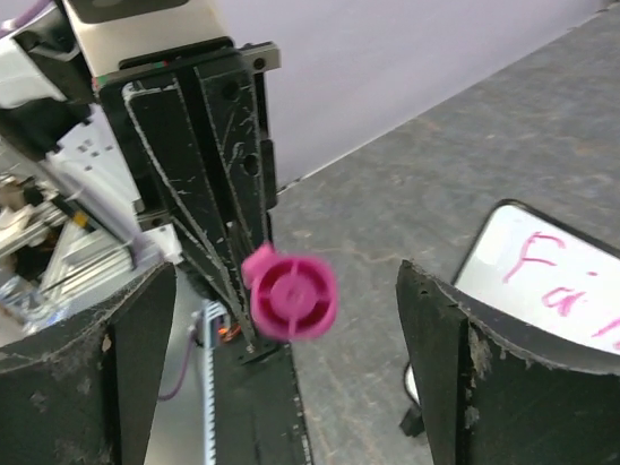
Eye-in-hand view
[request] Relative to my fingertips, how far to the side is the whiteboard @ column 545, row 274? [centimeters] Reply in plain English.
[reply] In the left-right direction, the whiteboard @ column 545, row 274 is displaced from the claw by 19.3 cm to the right.
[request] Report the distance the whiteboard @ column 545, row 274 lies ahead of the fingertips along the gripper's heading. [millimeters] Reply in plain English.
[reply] The approach-axis offset between the TCP and the whiteboard @ column 545, row 274 is 93 mm.
